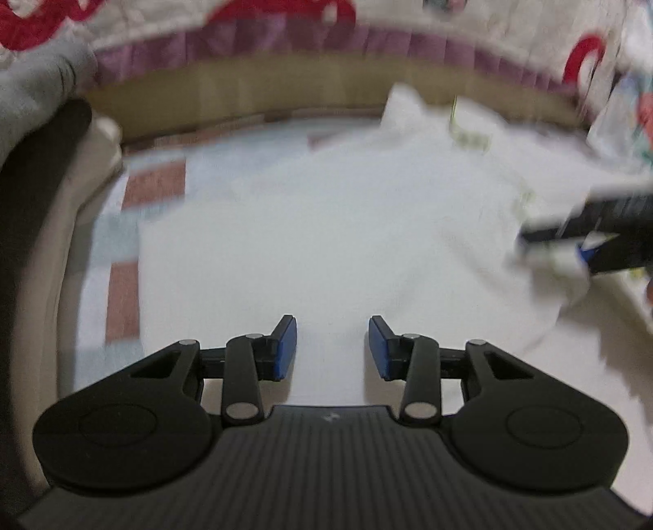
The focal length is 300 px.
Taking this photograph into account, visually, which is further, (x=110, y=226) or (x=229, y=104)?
(x=229, y=104)

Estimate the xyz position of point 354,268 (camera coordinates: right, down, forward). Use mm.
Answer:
(17, 10, 215)

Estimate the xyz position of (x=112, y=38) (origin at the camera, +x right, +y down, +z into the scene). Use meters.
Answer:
(-0.226, -0.225, 0.195)

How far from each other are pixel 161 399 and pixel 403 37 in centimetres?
43.4

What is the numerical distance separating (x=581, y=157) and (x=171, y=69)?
2.343 ft

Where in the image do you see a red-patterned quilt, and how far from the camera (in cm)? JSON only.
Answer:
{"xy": [285, 16], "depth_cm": 25.5}

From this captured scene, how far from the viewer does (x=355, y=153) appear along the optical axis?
306 millimetres

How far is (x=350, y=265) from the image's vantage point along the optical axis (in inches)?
8.55

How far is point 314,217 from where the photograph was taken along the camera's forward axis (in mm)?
248

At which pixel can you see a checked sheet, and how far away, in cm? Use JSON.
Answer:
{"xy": [155, 183], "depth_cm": 26.6}

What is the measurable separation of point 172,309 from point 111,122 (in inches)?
10.18

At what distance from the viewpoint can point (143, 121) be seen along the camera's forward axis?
0.999 feet

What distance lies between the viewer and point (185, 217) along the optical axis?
24.0 cm

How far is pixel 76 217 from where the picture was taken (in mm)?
227

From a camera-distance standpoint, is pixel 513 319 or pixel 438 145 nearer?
pixel 513 319

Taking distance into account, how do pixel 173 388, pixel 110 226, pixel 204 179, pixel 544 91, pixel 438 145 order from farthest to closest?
1. pixel 544 91
2. pixel 438 145
3. pixel 204 179
4. pixel 110 226
5. pixel 173 388

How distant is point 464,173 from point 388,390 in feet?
0.785

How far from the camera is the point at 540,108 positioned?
0.479 metres

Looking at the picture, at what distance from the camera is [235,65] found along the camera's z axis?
0.983 feet
